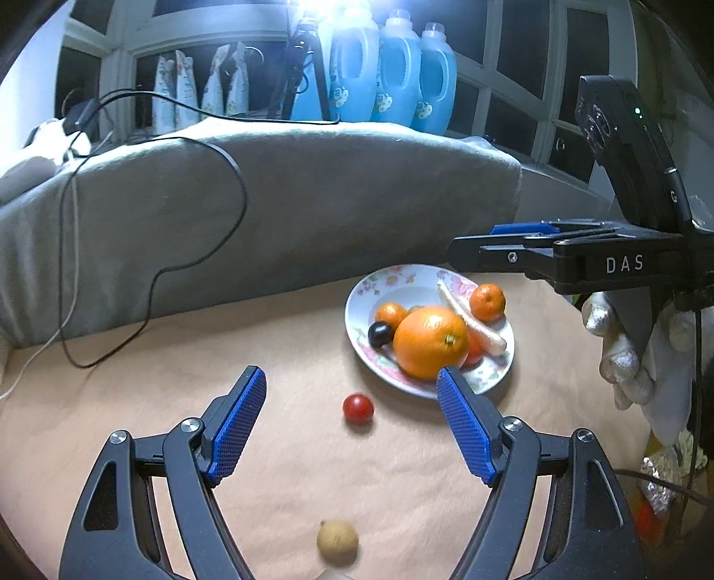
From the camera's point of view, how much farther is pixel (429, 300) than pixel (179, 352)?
8.3cm
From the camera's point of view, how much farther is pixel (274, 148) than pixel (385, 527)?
7.9cm
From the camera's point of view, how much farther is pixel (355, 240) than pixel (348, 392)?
9.3cm
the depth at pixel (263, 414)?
19.9cm
